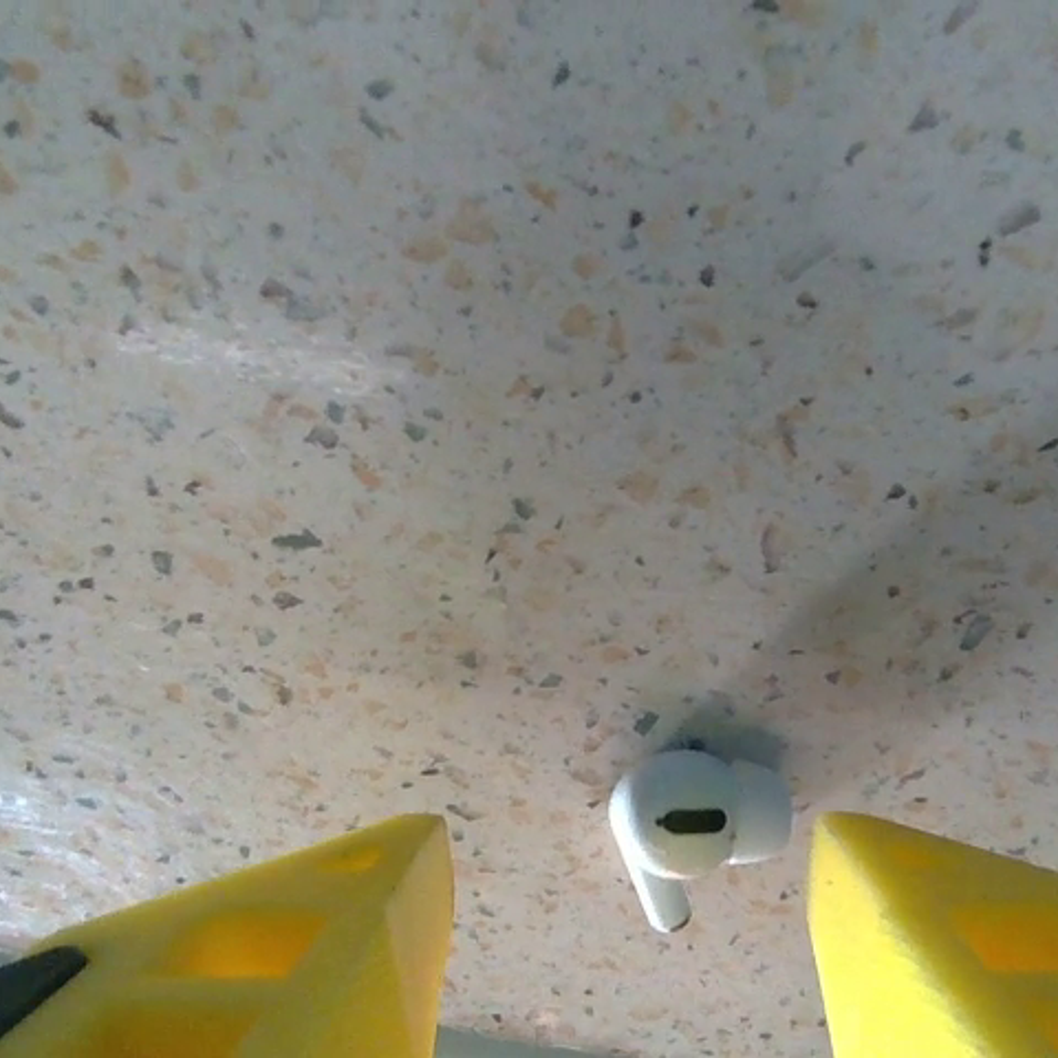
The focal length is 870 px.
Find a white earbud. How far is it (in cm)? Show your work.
Position in the image: (688, 814)
Endpoints: (647, 762), (725, 863)
Apparent size = sqrt((725 - 647)^2 + (863 - 762)^2) = 128 px
True size: about 1.5 cm
Depth = focal length * true size / apparent size = 870 * 1.5 / 128 = 10.2 cm
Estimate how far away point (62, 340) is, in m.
0.089
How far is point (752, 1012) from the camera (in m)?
0.141
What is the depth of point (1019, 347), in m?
0.081
